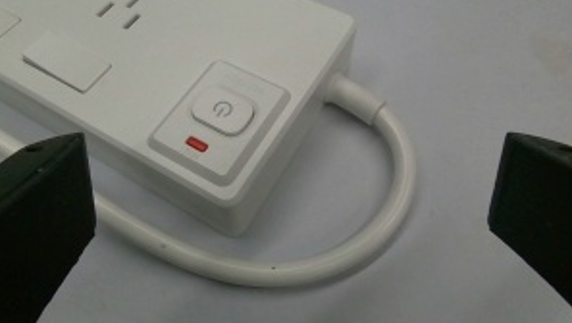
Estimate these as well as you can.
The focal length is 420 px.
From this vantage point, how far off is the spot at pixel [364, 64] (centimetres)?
16.9
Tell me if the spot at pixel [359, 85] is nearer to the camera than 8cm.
No
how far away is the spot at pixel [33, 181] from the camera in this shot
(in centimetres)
6.9
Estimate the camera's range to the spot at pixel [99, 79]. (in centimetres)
13.1
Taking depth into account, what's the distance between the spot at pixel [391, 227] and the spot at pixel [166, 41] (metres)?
0.096
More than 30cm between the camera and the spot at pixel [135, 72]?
No
